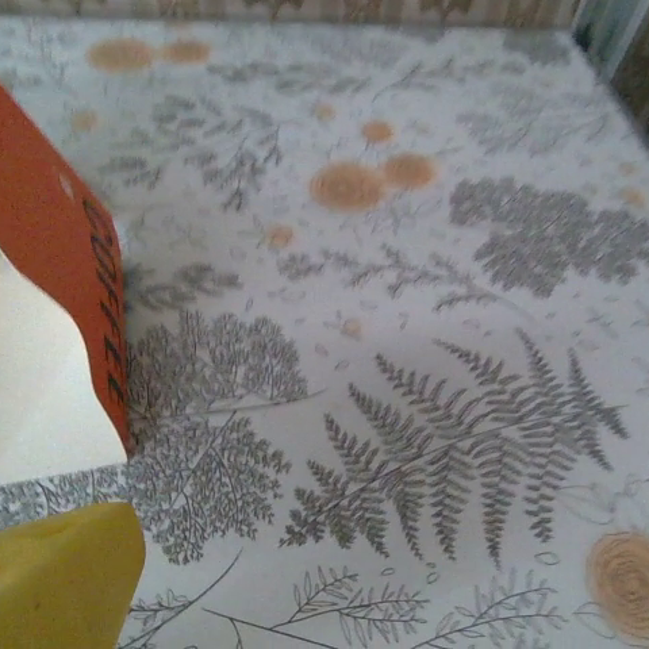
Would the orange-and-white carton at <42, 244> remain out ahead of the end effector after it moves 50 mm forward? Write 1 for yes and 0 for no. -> 1
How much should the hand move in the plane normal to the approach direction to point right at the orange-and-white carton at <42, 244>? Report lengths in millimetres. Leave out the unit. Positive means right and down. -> [-113, -25]
